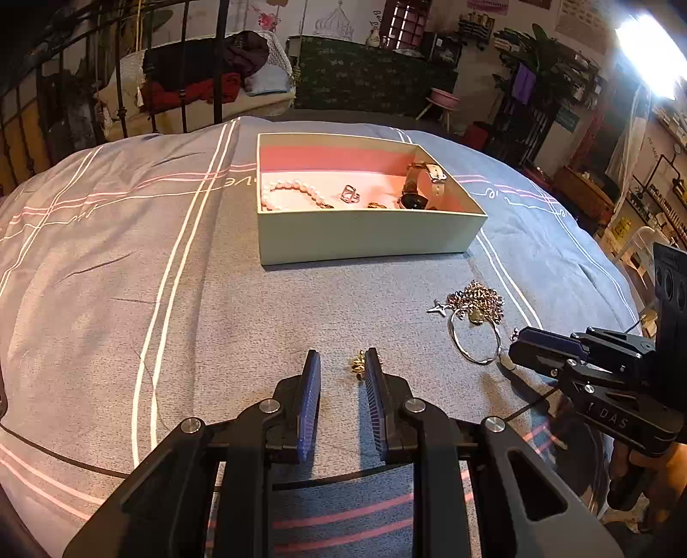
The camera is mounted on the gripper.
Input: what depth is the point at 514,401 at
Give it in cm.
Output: 14.6 cm or so.
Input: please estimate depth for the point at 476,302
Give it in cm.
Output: The camera is 20.3 cm from the point at 476,302.
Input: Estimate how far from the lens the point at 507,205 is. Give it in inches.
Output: About 13.3 in.
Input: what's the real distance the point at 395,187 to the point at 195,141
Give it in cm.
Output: About 31.6 cm apart.
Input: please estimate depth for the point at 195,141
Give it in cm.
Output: Roughly 31.9 cm.
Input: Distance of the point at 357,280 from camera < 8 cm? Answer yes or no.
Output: no
